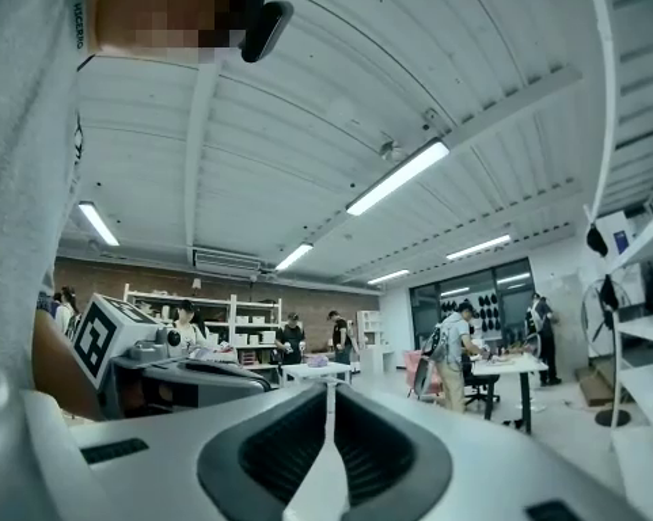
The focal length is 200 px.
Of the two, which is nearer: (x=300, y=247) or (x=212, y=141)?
(x=212, y=141)

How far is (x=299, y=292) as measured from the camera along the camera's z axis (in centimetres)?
486.2

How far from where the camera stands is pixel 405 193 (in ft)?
8.233

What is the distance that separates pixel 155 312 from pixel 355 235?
3998mm

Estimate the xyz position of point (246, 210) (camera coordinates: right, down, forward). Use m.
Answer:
(-1.107, -0.702, 2.747)

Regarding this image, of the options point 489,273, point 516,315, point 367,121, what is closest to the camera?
point 367,121

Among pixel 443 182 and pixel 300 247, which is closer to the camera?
pixel 443 182

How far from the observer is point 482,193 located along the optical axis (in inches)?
92.61

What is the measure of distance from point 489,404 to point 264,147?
3.395 meters

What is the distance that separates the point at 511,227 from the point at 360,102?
11.573 ft

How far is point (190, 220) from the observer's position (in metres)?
2.563

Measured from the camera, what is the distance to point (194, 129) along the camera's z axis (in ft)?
4.620

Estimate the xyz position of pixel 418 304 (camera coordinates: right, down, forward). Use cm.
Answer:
(250.4, 115.9, 514.8)

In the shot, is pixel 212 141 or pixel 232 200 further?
pixel 232 200

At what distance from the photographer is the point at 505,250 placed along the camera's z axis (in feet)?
12.428

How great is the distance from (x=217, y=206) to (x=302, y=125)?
64.13 inches

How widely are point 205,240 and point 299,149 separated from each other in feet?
8.356

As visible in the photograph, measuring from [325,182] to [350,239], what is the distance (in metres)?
1.527

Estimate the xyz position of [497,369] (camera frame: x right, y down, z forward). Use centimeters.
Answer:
(159.6, 97.1, 138.7)

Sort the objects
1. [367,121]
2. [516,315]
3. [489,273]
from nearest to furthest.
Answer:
[367,121], [516,315], [489,273]

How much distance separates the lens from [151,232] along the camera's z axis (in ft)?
9.584

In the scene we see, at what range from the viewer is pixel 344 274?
5325 millimetres

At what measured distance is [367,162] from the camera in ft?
6.719
